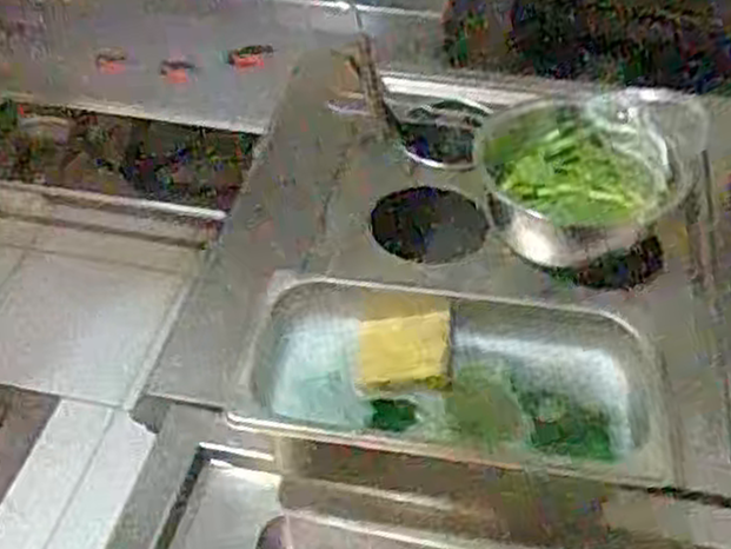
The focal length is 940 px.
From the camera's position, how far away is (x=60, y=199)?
204.1cm

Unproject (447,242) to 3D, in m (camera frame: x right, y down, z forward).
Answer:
(0.090, -0.035, 1.029)

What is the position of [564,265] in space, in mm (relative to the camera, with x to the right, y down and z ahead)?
(202, -9, 962)

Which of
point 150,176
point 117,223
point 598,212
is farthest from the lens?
point 117,223

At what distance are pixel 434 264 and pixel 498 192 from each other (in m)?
0.104

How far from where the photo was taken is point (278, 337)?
31.24 inches

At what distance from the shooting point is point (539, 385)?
769 mm

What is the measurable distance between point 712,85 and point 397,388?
67.0 centimetres

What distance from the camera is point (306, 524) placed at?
0.766m

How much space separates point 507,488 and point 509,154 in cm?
41.1

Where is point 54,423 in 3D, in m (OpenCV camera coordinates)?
(-0.613, 0.294, 1.826)

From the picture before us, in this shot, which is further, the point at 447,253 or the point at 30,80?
the point at 30,80

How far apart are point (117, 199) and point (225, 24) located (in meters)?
0.646

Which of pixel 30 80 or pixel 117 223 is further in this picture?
pixel 117 223

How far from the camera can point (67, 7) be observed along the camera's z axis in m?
1.580

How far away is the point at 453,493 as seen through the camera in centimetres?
76.5

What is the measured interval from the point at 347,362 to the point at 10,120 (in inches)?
53.83

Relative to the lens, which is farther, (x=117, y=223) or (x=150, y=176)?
(x=117, y=223)

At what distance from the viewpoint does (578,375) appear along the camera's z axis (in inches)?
30.42

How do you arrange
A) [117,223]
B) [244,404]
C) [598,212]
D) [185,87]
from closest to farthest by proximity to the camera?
[244,404], [598,212], [185,87], [117,223]

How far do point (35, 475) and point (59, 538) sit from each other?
0.442 feet

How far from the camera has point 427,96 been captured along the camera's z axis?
1152 mm

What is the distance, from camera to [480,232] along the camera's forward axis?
1.017m
